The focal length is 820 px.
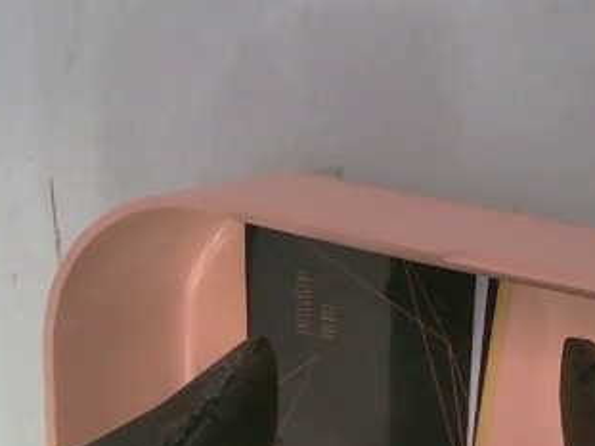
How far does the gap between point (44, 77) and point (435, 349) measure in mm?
119

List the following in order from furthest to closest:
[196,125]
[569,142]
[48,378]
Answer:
[196,125] → [48,378] → [569,142]

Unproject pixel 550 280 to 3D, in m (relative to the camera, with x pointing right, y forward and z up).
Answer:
(0.039, 0.124, -0.009)

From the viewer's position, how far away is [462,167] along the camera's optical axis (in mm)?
166

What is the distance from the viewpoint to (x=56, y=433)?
0.180 m

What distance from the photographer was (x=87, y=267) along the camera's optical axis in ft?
0.553

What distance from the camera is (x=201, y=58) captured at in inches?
7.63

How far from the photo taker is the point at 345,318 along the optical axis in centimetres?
18.7

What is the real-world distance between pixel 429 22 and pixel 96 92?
0.290ft

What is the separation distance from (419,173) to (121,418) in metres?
0.091

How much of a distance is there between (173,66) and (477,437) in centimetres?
10.9

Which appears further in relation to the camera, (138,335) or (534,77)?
(138,335)

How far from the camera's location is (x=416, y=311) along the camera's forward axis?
0.579ft

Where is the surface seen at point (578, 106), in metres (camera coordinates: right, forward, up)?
(0.054, 0.152, 0.022)

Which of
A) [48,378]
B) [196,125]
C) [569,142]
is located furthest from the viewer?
[196,125]

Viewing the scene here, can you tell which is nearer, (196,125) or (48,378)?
(48,378)

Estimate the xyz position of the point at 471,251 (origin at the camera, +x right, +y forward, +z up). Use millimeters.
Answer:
(30, 136, -5)

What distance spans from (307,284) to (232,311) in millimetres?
23

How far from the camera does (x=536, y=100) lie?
156 mm

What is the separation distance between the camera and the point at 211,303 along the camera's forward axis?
0.205 m

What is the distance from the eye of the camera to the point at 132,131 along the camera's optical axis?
0.208 m

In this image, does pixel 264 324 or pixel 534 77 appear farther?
pixel 264 324
